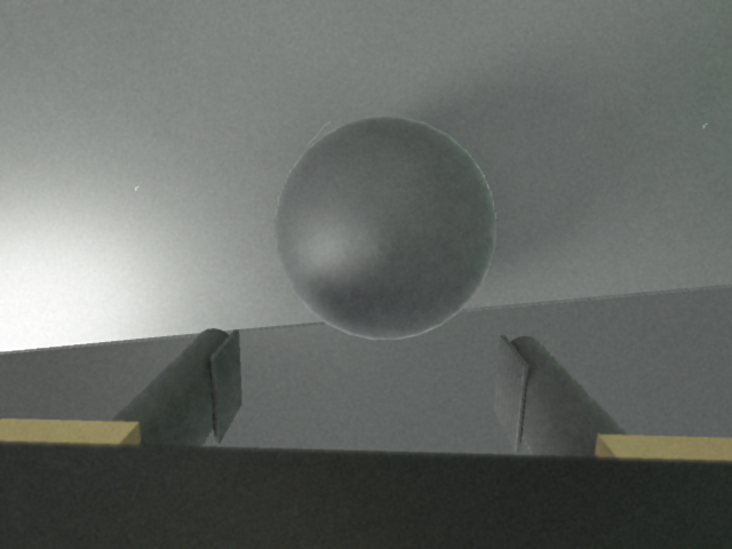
| camera distance the spot at pixel column 305, row 130 minus the ball at column 386, row 228 | 6.0 centimetres |
| the spot at pixel column 400, row 1 depth (from camera) | 16.4 centimetres |
| straight-line distance the spot at pixel column 305, row 130 to the ball at column 386, row 228 | 7.8 centimetres |
| estimated depth of the spot at pixel column 567, row 106 | 16.9 centimetres |
| camera range to the spot at pixel column 659, row 411 | 113.8 centimetres |
| farther object (the spot at pixel column 279, row 203 | the spot at pixel column 718, row 415) | the spot at pixel column 718, row 415 |
| the spot at pixel column 62, row 180 distance from lens | 18.0 centimetres |
